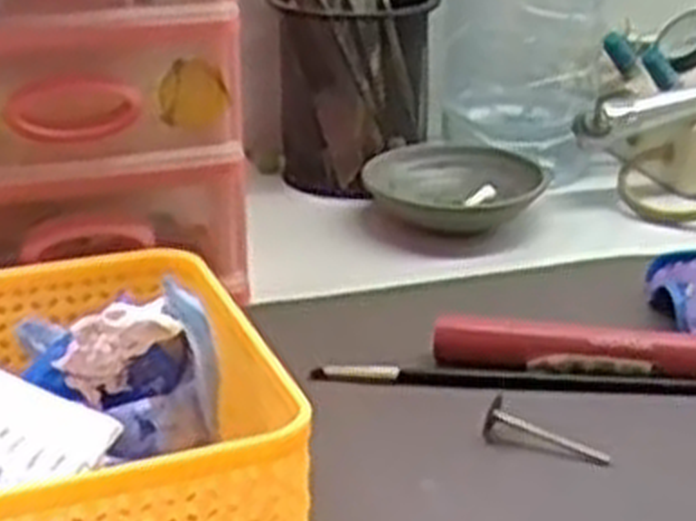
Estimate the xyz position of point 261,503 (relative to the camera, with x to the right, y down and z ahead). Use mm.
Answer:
(-22, 61, 328)

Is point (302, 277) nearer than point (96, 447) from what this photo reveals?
No

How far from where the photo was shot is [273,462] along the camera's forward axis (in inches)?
12.74

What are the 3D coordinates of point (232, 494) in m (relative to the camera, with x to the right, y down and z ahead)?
(-0.028, 0.058, 0.323)

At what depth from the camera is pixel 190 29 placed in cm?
49.7

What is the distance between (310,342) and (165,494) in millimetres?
197

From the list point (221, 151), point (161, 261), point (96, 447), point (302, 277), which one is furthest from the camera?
point (302, 277)

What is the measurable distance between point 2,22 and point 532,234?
264 millimetres

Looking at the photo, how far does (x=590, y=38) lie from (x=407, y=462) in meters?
0.333

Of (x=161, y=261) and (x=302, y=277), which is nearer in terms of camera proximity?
(x=161, y=261)

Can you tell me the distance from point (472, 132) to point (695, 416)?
0.267m

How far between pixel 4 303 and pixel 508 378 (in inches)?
7.08

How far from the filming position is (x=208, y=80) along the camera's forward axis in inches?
20.00

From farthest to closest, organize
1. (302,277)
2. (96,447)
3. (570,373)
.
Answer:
1. (302,277)
2. (570,373)
3. (96,447)

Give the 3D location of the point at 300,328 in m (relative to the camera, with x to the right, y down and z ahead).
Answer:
(-0.019, 0.027, 0.521)

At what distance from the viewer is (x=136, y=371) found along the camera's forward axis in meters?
0.377

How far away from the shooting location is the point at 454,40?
669 millimetres

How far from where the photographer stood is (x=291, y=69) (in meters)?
0.659

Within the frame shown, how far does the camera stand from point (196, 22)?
496 millimetres

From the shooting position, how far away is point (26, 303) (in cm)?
41.8

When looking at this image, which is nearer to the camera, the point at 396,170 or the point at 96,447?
the point at 96,447

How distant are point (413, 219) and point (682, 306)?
157 millimetres

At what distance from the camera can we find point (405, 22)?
0.645m
